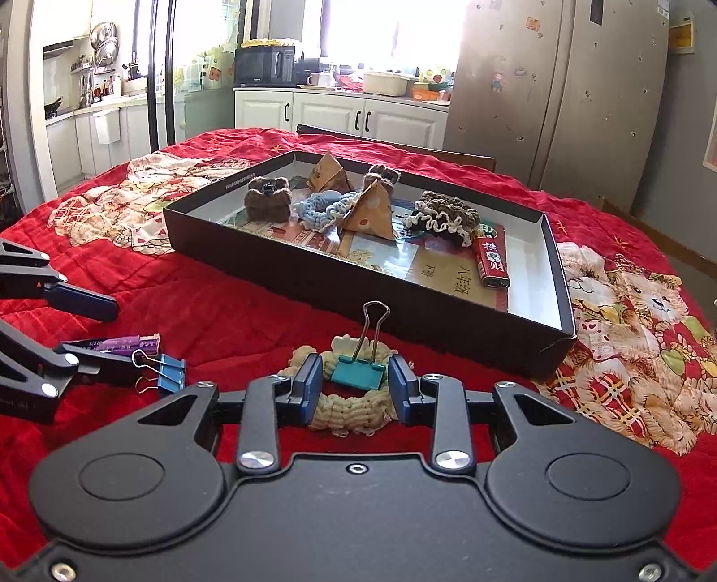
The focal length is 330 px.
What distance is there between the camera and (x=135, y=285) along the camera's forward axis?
226 millimetres

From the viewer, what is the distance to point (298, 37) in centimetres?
183.8

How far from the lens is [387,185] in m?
0.319

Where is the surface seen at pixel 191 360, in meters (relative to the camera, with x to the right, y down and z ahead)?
(-0.098, 0.047, 0.179)

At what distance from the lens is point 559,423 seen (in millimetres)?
64

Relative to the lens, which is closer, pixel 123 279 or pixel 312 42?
pixel 123 279

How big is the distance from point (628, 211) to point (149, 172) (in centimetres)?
167.5

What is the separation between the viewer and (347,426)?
0.491ft

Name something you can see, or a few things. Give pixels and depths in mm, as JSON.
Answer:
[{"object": "teal clip", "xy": [359, 375], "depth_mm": 166}, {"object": "cream scrunchie", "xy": [344, 405], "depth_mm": 153}, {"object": "box", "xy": [556, 268], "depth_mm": 240}]

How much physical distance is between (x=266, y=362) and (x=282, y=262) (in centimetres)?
6.8

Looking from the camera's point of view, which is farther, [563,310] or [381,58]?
[381,58]

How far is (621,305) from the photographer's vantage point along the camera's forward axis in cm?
26.1

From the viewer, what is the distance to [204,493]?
4.3cm

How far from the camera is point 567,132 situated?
3.459ft

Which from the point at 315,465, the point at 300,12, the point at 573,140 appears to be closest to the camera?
the point at 315,465

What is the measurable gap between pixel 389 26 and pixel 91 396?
2378 mm

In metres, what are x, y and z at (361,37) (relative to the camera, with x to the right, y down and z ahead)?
(0.036, -1.650, 1.816)

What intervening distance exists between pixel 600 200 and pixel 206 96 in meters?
2.232
